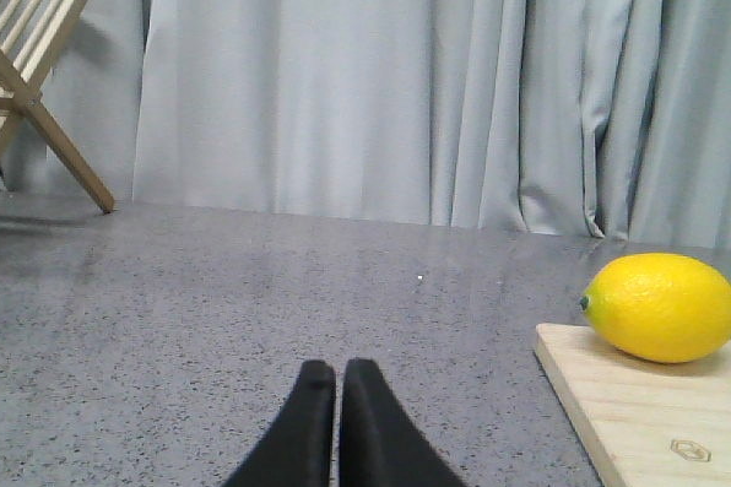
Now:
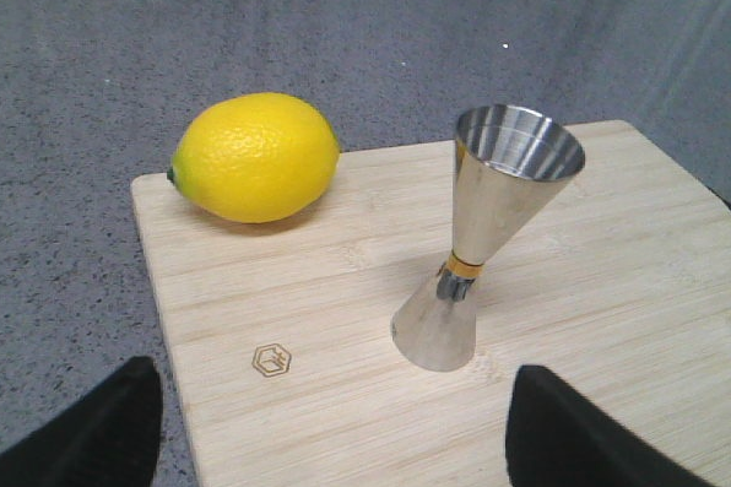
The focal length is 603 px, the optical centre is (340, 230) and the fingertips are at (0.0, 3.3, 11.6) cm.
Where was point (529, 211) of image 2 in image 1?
out of view
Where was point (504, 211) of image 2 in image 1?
out of view
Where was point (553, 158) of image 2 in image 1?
out of view
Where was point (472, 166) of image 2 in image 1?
out of view
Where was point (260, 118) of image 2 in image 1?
[668, 262]
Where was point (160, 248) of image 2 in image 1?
[566, 363]
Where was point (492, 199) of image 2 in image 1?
out of view
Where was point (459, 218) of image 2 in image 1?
out of view
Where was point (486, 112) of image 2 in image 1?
out of view
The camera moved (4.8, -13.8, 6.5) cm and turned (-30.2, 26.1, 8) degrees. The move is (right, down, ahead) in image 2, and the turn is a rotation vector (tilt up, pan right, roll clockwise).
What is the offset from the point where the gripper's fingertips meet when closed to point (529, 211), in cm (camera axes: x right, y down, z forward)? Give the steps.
Match in image 1: out of view, so can't triangulate
Estimated depth ≈ 21.5 cm
Right of the camera = (x − centre x) × depth ÷ focal length = (529 − 340) × 21.5 ÷ 603 = 6.7 cm
Down from the camera = (y − centre y) × depth ÷ focal length = (211 − 230) × 21.5 ÷ 603 = -0.7 cm
From the fingertips = (right, down, depth) − fingertips = (6.7, -0.7, 21.5) − (0.0, 3.3, 11.6) = (6.7, -4.0, 9.9) cm
If I closed now, would that point be between the fingertips? no
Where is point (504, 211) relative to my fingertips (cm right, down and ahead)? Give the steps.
Match in image 1: out of view, so can't triangulate
Estimated depth ≈ 21.4 cm
Right of the camera = (x − centre x) × depth ÷ focal length = (504 − 340) × 21.4 ÷ 603 = 5.8 cm
Down from the camera = (y − centre y) × depth ÷ focal length = (211 − 230) × 21.4 ÷ 603 = -0.7 cm
From the fingertips = (right, down, depth) − fingertips = (5.8, -0.7, 21.4) − (0.0, 3.3, 11.6) = (5.8, -4.0, 9.8) cm
If I closed now, would that point be between the fingertips? no
